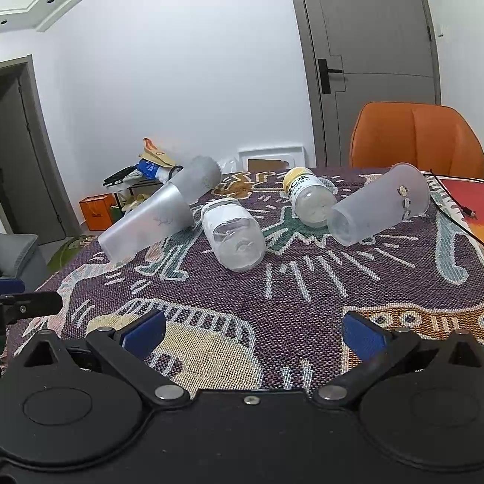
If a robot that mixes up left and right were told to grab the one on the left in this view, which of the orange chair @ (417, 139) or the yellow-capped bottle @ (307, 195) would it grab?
The orange chair.
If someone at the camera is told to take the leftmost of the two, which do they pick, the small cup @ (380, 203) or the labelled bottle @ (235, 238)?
The labelled bottle.
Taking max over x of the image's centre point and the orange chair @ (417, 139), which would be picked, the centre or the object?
The object.
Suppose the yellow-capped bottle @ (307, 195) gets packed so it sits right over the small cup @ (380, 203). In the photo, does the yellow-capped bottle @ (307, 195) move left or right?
Right.
